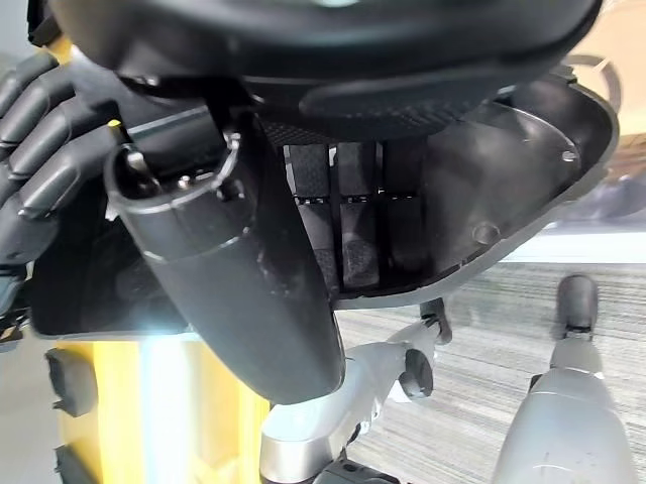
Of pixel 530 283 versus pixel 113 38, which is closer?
pixel 113 38

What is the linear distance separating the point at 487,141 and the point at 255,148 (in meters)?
0.156

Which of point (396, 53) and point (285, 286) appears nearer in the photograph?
point (396, 53)

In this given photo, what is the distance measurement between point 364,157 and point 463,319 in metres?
0.722

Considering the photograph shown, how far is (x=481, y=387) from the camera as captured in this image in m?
0.718

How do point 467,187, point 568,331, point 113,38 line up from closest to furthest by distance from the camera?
point 113,38
point 467,187
point 568,331

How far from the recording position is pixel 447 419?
2.525 ft

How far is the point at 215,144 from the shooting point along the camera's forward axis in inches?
2.27

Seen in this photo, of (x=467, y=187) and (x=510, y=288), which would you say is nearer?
(x=467, y=187)

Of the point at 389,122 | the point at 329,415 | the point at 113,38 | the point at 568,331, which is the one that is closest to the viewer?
the point at 113,38

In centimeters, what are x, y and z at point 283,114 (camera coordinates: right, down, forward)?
(-0.8, -2.7, 6.1)

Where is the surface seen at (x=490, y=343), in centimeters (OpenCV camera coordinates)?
(39.2, 21.7, 70.5)

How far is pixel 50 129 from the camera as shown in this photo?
0.119 m

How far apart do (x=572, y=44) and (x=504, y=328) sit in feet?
2.515

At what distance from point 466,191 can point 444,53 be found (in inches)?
4.98

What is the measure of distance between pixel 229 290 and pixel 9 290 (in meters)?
0.146

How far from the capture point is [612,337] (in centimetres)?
58.0

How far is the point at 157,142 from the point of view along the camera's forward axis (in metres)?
0.057

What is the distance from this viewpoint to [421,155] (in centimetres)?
12.0

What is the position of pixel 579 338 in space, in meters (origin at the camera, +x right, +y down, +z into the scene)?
(0.496, 0.170, 0.578)

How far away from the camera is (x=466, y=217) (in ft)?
0.489

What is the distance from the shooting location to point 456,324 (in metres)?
0.746

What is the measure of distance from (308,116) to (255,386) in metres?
0.070
